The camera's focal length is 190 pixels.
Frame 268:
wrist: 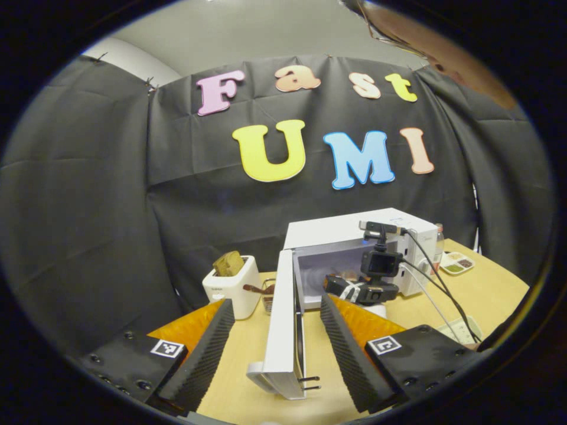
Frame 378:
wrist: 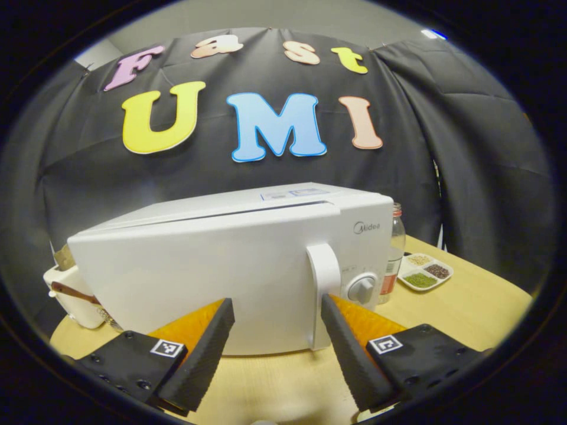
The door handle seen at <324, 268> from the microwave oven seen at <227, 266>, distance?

approx. 3.4 in

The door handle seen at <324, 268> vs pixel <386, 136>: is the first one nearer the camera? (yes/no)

yes

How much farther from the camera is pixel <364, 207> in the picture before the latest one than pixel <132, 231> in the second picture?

29.5 in

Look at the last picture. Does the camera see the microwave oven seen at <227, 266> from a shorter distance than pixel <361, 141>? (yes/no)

yes

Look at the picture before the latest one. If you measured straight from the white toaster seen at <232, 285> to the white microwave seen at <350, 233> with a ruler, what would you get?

approx. 14.9 in

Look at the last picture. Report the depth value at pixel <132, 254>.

approx. 5.5 in

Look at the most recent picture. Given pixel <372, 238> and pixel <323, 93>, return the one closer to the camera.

pixel <372, 238>

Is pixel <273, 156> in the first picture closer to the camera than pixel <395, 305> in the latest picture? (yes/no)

no

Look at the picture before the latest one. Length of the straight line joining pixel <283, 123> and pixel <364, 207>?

approx. 24.6 in

